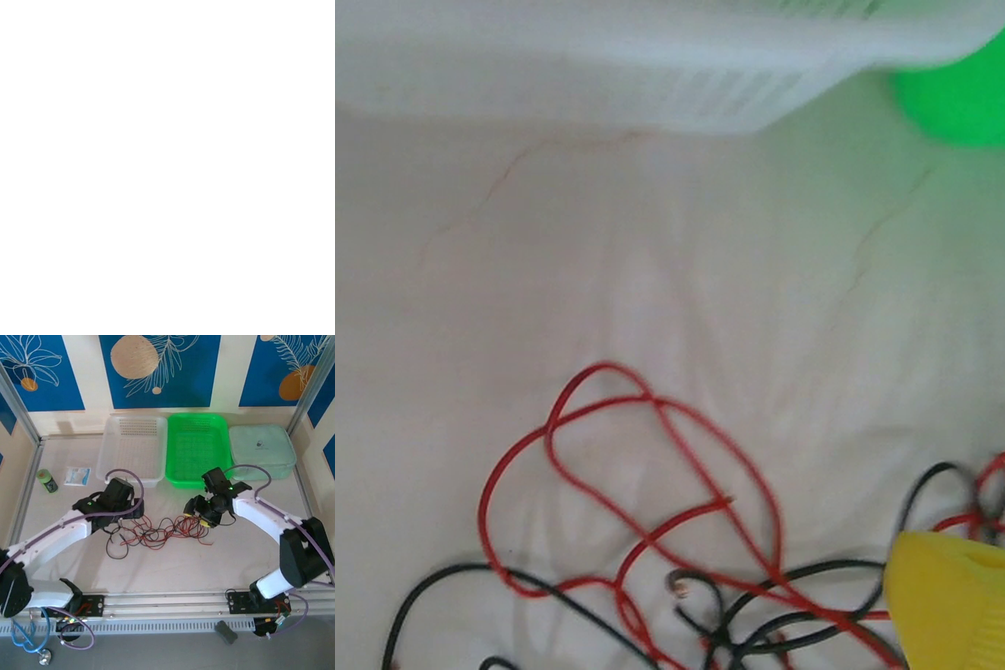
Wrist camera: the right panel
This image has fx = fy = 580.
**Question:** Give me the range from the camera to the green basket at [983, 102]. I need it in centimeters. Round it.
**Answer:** 23 cm.

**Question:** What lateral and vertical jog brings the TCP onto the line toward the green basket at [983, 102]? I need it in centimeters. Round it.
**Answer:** 15 cm to the right and 6 cm up.

